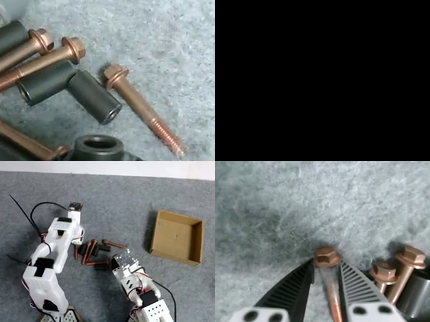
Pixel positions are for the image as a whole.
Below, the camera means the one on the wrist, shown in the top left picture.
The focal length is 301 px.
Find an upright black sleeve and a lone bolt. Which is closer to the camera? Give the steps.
Upright black sleeve: at (95, 142), depth ~ 12.8 cm
Lone bolt: at (142, 105), depth ~ 18.9 cm
Compare the depths: 12.8 < 18.9
Answer: upright black sleeve
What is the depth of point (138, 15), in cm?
24.0
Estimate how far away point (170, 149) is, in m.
0.184
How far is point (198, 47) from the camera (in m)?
0.235
